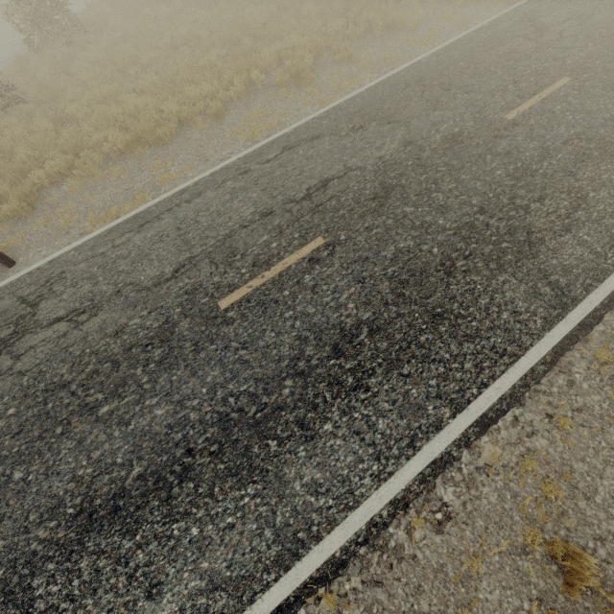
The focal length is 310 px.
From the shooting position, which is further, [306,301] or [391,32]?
[391,32]

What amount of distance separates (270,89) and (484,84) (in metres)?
5.88

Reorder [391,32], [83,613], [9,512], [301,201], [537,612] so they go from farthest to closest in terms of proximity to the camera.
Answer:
[391,32] > [301,201] > [9,512] > [83,613] > [537,612]

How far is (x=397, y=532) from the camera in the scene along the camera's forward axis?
143 inches

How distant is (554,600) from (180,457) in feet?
14.8

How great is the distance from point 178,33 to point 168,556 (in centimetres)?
1562

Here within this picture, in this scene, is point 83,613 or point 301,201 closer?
point 83,613

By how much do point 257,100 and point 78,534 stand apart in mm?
10470

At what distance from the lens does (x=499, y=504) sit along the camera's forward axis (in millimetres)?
3670

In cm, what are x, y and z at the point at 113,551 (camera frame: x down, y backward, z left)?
(294, -370, 233)

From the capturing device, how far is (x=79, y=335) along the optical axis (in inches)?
208

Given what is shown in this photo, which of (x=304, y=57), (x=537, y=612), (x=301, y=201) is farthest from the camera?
(x=304, y=57)

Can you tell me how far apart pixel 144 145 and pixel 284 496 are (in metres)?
9.41

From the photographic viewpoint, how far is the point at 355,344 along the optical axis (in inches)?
182

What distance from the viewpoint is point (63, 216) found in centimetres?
740

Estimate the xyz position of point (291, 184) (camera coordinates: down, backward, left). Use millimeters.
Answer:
(-2633, -6609, 341)

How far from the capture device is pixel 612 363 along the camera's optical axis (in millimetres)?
4297

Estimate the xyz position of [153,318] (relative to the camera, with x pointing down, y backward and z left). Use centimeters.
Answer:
(21, -526, 264)

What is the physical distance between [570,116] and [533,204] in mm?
2915

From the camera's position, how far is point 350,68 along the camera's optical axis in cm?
934

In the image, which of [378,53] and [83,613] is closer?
[83,613]

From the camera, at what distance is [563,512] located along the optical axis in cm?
356

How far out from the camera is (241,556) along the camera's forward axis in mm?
3561
